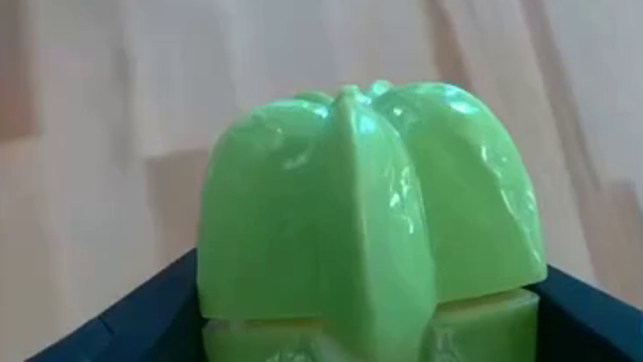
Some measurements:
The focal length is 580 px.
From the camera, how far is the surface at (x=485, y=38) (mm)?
258 millimetres

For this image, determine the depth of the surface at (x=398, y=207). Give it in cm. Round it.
8 centimetres

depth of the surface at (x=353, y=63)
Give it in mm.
256 millimetres

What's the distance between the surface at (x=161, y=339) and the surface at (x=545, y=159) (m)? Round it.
0.22 metres

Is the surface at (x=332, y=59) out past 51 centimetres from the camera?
no

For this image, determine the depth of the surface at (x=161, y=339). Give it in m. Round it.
0.07 metres

